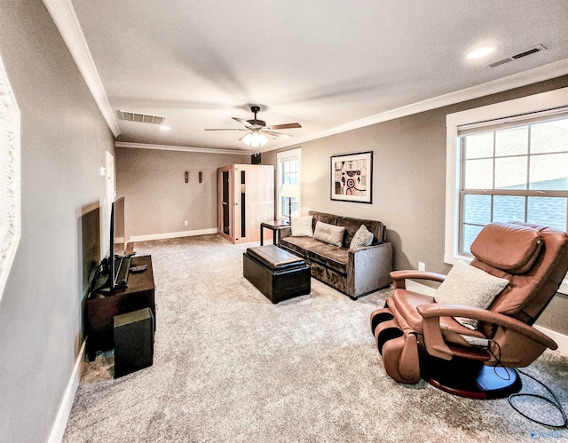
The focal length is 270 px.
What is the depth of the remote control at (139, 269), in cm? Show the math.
Opposite edges: (129, 270), (147, 268)
True size across the line of sight ≈ 18.3 cm
Size in pixels = √((147 - 129)² + (270 - 268)²) = 18 px
Distance from the camera = focal length · true size / size in pixels = 270 · 18.3 / 18 = 274.5 cm
